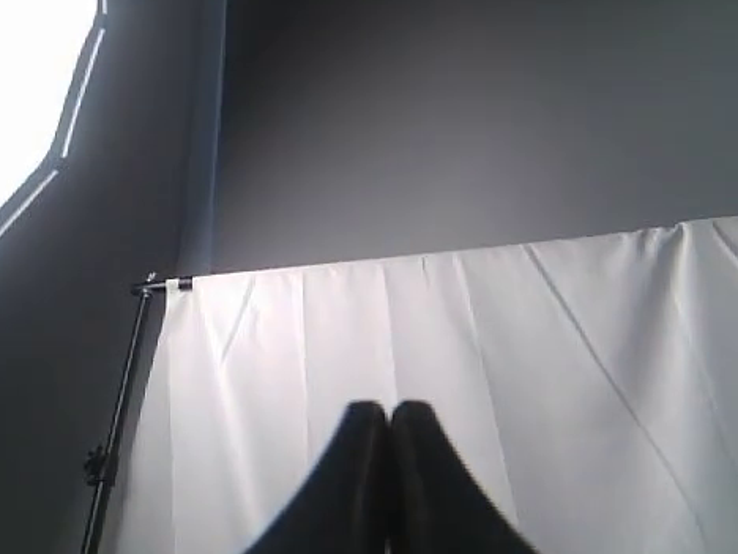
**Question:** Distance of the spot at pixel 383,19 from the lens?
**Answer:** Roughly 145 cm.

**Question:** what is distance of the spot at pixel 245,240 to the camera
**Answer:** 133 cm.

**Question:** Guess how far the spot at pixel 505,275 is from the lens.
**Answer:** Somewhere near 85 cm.

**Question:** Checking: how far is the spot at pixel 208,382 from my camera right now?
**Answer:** 95 cm, roughly.

